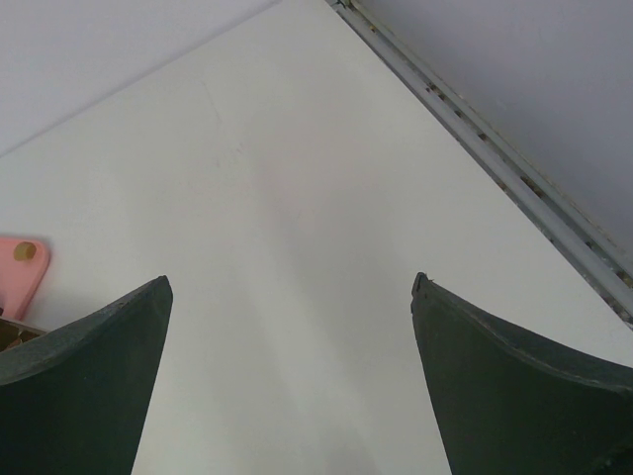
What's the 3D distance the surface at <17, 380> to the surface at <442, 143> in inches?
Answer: 17.9 inches
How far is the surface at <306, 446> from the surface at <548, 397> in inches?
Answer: 12.5 inches
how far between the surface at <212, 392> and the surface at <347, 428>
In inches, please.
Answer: 5.1 inches
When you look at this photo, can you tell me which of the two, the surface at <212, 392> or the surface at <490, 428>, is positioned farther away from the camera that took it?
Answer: The surface at <212, 392>
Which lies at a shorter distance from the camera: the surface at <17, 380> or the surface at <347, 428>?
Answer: The surface at <17, 380>
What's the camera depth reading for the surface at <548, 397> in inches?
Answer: 2.8 inches
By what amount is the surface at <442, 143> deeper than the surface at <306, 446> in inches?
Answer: 4.4 inches
